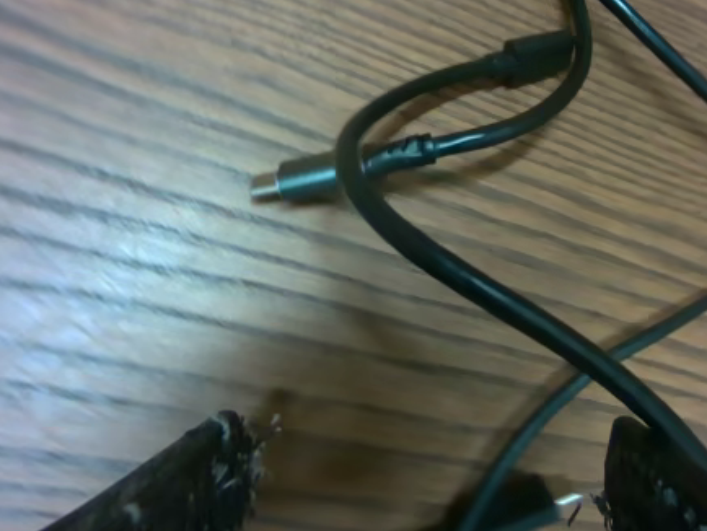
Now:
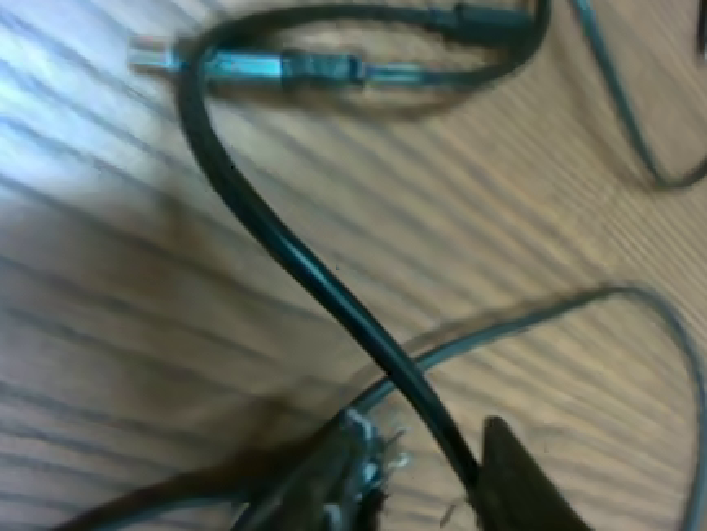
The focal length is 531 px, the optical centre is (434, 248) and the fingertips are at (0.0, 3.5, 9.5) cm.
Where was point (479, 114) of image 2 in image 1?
[560, 138]
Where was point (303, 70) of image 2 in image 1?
[381, 160]
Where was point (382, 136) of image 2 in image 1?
[471, 191]
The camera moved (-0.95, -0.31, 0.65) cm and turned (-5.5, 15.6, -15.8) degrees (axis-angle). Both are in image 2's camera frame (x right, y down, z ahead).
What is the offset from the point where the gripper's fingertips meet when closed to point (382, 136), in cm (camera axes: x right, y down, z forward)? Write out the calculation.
Match in image 1: (471, 191)
Lens distortion: small
Corrected for the turn = (471, 191) rotated by (5.5, -15.6, 15.8) degrees = (348, 130)
Disparity in x = 348 − 382 = -34 px
Pixels from centre = 348 − 434 = -86 px
Depth = (focal length × move right − pixels from centre × move ahead) ÷ disparity = (531 × (-0.95) − (-86) × 0.65) ÷ (-34) = (-504.45 − (-55.9)) ÷ (-34) = -448.55 ÷ (-34) = 13.2 cm
Right of the camera = (x − centre x) × depth ÷ focal length = (382 − 434) × 13.2 ÷ 531 = -1.3 cm
Down from the camera = (y − centre y) × depth ÷ focal length = (136 − 248) × 13.2 ÷ 531 = -2.8 cm
From the fingertips = (right, down, depth) − fingertips = (-1.3, -2.8, 13.2) − (0.0, 3.5, 9.5) = (-1.3, -6.3, 3.7) cm
Between the fingers? no
